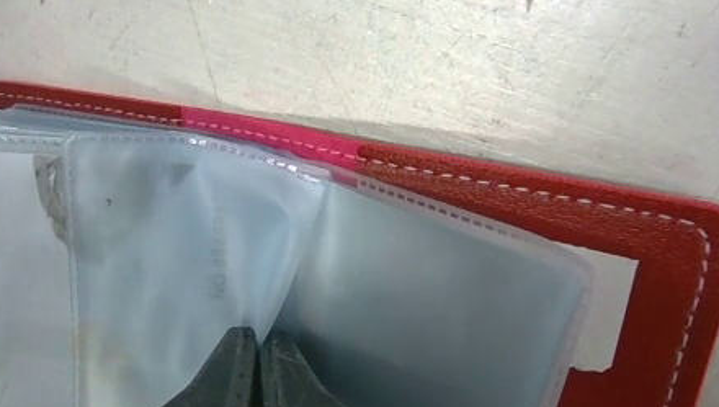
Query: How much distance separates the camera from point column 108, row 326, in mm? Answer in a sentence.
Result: The range from the camera to point column 108, row 326 is 149 mm.
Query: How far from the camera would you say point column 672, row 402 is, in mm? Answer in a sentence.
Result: From where the picture was taken, point column 672, row 402 is about 117 mm away.
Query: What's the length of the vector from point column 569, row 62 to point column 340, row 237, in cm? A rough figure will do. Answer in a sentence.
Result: Measured point to point, point column 569, row 62 and point column 340, row 237 are 5 cm apart.
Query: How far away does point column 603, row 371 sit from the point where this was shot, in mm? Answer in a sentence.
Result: From where the picture was taken, point column 603, row 371 is about 119 mm away.
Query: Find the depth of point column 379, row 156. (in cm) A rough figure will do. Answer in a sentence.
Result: The camera sees point column 379, row 156 at a depth of 13 cm.
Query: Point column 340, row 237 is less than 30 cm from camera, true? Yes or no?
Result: yes
